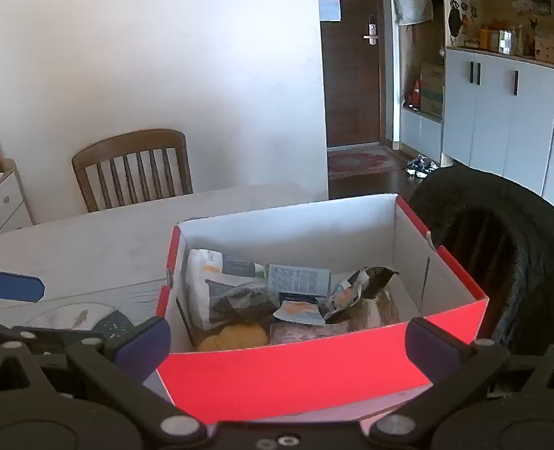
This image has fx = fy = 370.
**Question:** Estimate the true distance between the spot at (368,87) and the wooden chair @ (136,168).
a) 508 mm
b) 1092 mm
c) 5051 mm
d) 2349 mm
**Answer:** d)

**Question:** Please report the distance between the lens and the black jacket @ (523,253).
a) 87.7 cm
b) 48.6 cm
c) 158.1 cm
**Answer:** b)

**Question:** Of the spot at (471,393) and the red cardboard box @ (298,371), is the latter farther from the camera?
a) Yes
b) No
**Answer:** a)

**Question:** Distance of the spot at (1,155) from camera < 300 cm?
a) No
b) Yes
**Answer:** b)

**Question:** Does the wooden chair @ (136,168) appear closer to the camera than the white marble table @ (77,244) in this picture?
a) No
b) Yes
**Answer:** a)

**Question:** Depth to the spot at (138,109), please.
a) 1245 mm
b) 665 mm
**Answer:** a)

